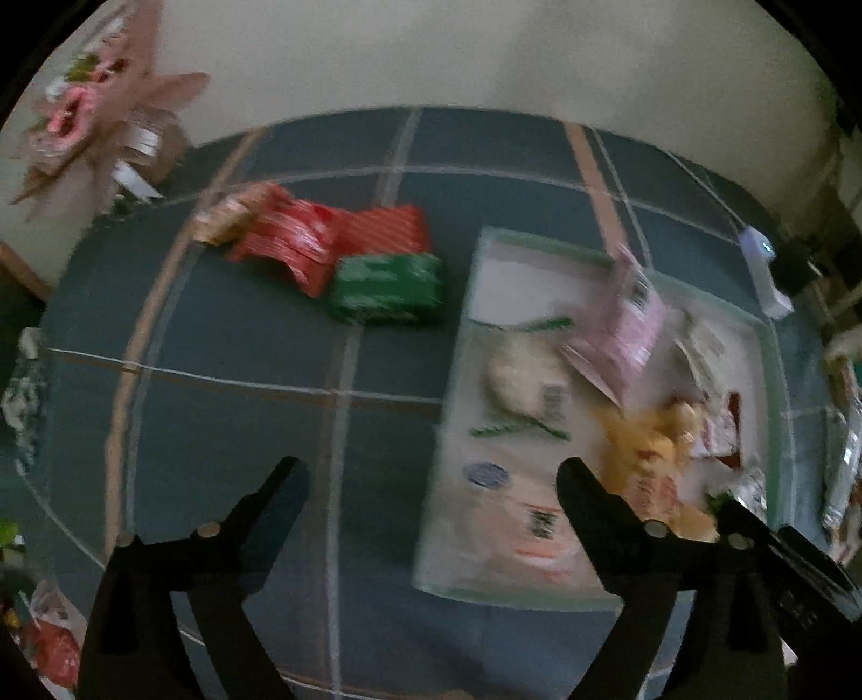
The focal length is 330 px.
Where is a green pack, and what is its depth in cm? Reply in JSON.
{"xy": [388, 288], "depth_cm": 20.3}
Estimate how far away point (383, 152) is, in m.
0.288
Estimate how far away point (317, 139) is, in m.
0.307
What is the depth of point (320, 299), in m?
0.229
